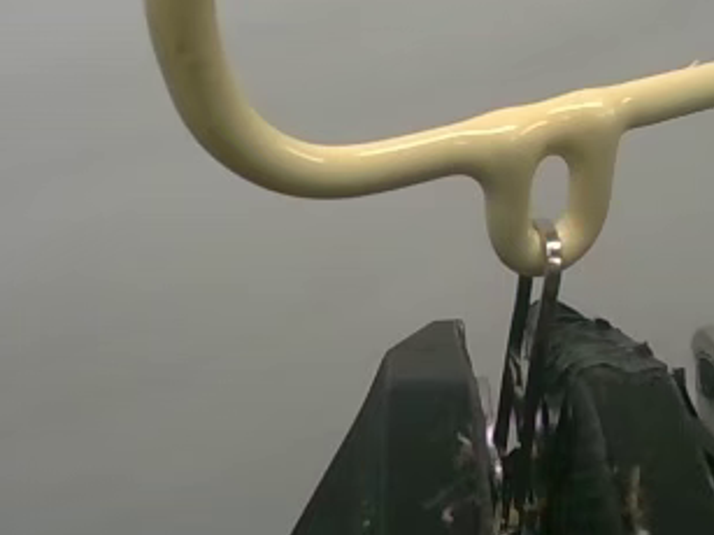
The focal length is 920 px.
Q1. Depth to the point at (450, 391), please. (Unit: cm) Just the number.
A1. 7.9

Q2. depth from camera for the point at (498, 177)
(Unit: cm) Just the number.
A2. 9.5

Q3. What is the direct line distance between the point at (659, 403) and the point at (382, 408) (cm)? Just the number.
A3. 2.3

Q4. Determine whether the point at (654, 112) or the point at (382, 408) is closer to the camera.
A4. point at (382, 408)

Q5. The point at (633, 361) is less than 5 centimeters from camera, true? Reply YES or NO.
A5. NO

